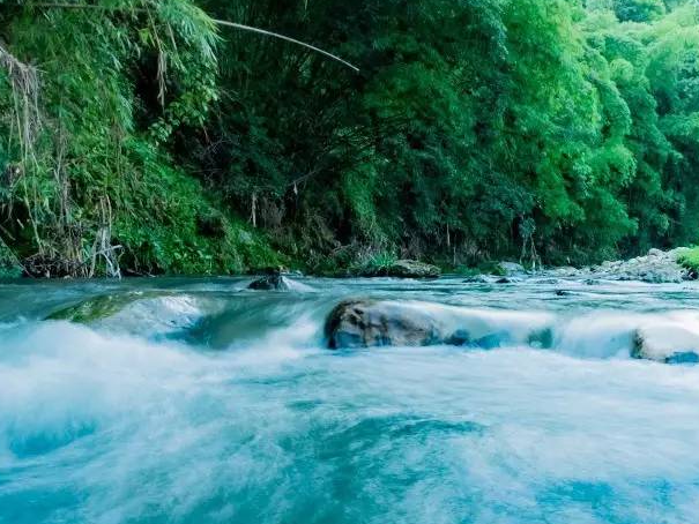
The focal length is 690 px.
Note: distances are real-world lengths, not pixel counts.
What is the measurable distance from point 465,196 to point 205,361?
568 inches

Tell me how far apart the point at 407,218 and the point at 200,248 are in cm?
761

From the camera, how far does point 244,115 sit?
13.3 meters

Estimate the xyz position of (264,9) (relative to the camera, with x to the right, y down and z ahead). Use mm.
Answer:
(-1489, -4507, 12534)

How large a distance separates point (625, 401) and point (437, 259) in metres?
14.9

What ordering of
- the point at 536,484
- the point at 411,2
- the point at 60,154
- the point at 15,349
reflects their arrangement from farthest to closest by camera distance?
the point at 411,2 → the point at 60,154 → the point at 15,349 → the point at 536,484

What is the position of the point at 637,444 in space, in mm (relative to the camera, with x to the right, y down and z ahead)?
(1277, 812, 2931)

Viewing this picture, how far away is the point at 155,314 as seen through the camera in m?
5.44

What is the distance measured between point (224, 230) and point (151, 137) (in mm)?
1920

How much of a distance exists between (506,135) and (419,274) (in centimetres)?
608

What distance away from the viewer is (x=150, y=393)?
402cm

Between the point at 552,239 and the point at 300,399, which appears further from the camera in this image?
the point at 552,239

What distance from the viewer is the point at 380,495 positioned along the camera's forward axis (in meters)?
2.40

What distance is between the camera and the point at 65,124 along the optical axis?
675 cm

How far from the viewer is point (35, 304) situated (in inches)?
235

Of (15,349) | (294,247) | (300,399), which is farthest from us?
(294,247)

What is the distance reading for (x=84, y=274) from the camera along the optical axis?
30.0 ft

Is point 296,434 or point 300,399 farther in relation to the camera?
point 300,399

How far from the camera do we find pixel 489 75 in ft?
43.3

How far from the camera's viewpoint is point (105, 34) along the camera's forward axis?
723cm

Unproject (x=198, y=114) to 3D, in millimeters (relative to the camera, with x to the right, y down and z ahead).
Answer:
(-1945, -1918, 9203)

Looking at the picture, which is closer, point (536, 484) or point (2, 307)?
point (536, 484)

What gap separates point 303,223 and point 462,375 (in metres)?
10.5
